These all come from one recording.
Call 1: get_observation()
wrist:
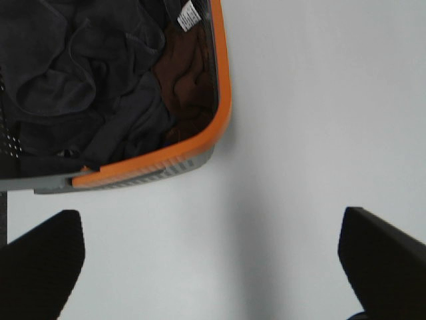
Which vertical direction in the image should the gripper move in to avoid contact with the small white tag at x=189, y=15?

down

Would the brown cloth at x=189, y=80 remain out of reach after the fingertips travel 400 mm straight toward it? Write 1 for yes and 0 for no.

0

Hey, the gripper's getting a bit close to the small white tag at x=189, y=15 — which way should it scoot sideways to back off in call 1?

right

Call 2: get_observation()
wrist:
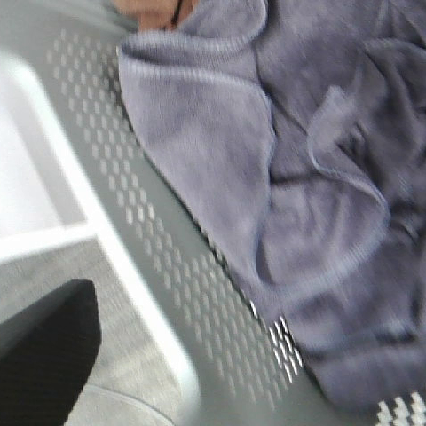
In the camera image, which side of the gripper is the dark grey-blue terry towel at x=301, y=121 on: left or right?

right

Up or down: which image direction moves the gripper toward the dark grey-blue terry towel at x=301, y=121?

up

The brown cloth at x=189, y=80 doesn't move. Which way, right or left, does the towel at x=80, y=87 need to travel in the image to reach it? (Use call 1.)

right

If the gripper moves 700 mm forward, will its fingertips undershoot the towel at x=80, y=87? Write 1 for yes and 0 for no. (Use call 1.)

0

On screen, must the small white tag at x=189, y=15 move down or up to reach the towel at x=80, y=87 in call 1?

down

